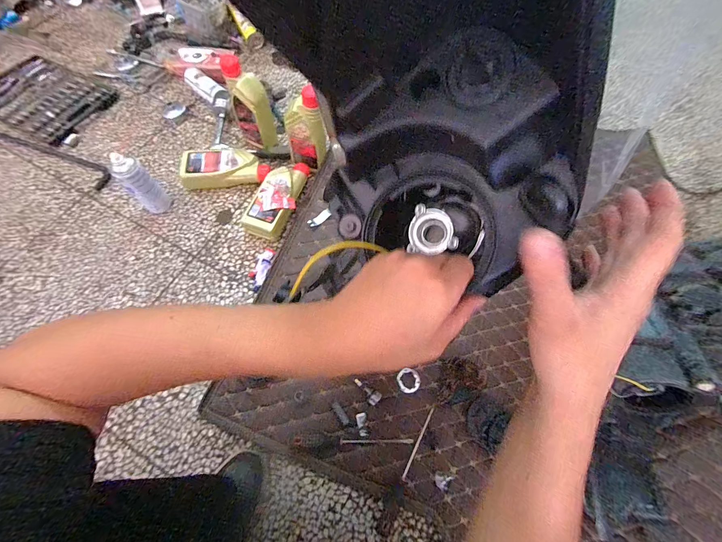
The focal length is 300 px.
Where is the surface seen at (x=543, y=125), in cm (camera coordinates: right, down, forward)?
(11.8, -9.4, 19.6)

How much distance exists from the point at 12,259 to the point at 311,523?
3.108 ft

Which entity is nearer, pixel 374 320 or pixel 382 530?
pixel 374 320

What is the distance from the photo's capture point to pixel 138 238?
80.4 centimetres

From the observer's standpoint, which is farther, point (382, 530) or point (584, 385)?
point (382, 530)

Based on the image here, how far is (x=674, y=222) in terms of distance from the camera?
0.646ft

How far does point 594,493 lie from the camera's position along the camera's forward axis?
529mm

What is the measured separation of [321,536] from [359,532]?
0.073 m

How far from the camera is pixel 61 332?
226 mm

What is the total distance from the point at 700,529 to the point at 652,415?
178mm

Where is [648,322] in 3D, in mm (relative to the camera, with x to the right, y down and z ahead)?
(561, 100, 592)

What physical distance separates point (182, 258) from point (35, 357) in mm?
621

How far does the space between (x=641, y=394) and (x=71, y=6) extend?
2.136 meters

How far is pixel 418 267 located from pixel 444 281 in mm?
19

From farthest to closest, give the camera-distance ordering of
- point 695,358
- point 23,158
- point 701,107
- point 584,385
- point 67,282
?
point 701,107
point 23,158
point 67,282
point 695,358
point 584,385

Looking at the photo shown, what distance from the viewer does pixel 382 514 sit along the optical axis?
59.0cm

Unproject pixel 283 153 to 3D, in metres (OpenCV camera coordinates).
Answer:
(-0.236, -0.357, 0.918)

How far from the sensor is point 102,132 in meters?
0.935

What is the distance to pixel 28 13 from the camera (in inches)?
44.28

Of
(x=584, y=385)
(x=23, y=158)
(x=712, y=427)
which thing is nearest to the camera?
(x=584, y=385)

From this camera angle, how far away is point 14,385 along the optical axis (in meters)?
0.210

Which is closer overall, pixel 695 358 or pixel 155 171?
pixel 695 358

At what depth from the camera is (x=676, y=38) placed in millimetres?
1248
